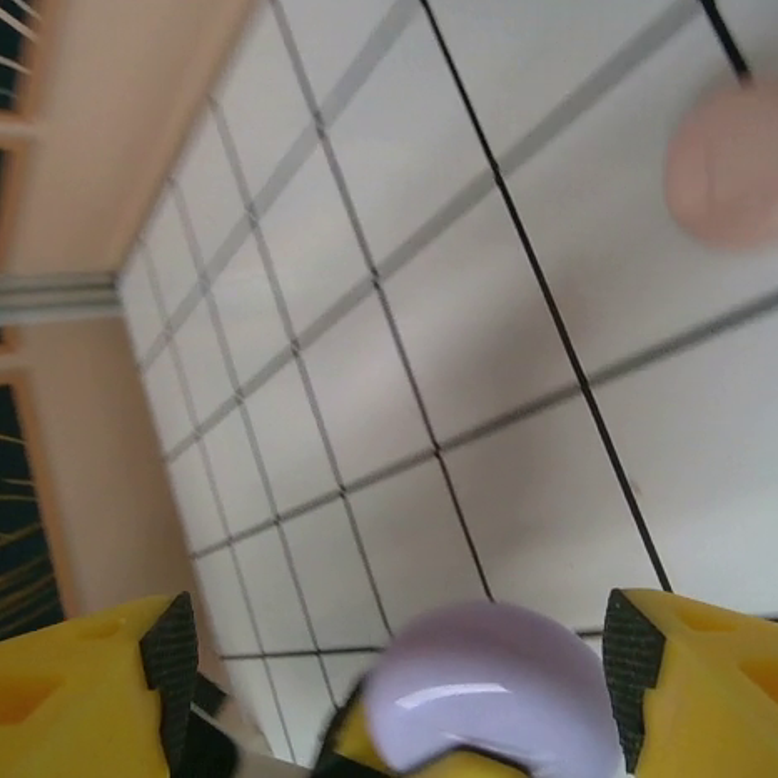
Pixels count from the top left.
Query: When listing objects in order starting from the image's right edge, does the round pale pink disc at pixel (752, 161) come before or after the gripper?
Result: before
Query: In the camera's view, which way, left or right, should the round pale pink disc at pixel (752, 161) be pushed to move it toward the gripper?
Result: left
